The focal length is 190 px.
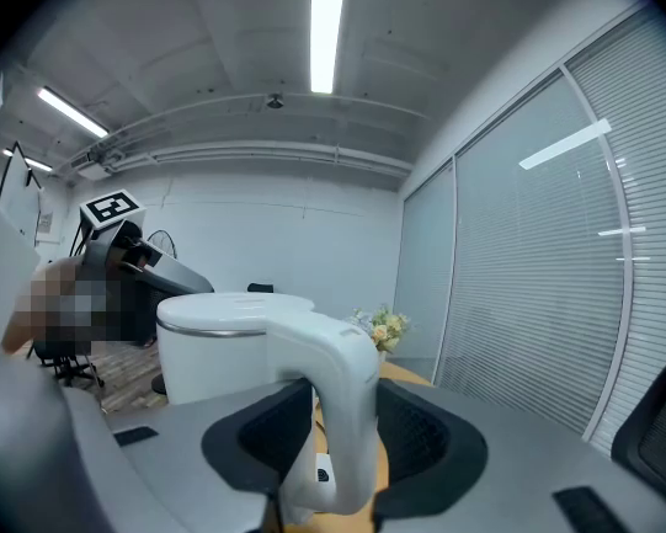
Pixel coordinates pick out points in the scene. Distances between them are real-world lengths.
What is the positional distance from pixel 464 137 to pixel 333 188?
5.919 ft

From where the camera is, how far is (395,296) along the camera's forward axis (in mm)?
2279

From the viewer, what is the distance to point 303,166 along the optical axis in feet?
8.666

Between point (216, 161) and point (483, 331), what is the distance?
3.861 metres

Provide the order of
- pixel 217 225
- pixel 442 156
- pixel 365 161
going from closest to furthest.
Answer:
pixel 442 156 < pixel 365 161 < pixel 217 225

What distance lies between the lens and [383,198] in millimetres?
2631

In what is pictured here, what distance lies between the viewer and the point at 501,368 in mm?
646

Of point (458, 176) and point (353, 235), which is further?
point (353, 235)

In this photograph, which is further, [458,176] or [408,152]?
[408,152]

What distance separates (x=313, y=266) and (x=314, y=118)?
2173 mm

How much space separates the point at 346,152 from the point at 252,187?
4.660ft

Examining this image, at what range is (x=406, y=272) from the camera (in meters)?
2.063

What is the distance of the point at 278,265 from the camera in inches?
98.84

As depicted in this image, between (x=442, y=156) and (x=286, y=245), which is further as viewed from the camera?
(x=286, y=245)

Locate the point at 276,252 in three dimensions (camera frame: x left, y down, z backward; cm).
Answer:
(77.4, -19.0, -252.4)

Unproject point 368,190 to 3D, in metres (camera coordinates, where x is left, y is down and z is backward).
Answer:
(-0.510, -1.136, -2.643)

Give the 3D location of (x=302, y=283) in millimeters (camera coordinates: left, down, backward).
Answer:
(417, 229, -2495)

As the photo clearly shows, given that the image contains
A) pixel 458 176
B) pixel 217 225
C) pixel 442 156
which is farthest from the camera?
pixel 217 225

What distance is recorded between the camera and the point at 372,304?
2448 mm

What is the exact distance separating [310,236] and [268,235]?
582 millimetres

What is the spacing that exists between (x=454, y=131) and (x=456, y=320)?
1658 millimetres

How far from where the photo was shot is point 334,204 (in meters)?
2.607

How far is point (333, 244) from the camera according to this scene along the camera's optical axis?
2549 mm
